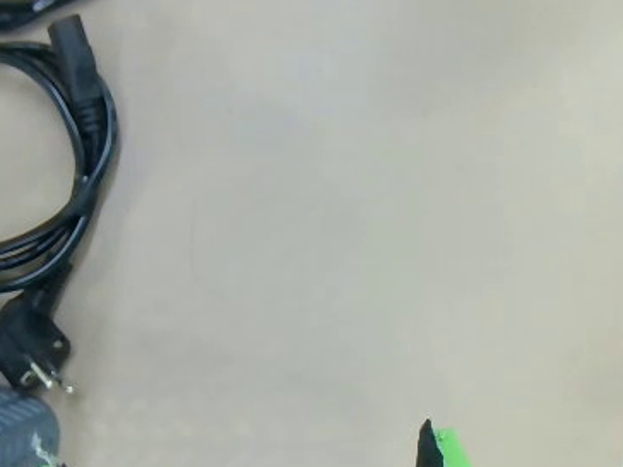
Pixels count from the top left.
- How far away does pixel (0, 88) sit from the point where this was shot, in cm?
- 31.4 cm
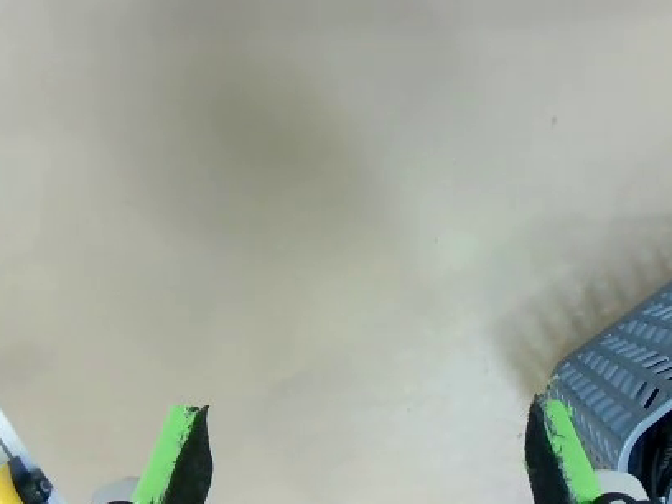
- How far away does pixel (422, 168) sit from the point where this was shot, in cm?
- 32.5 cm
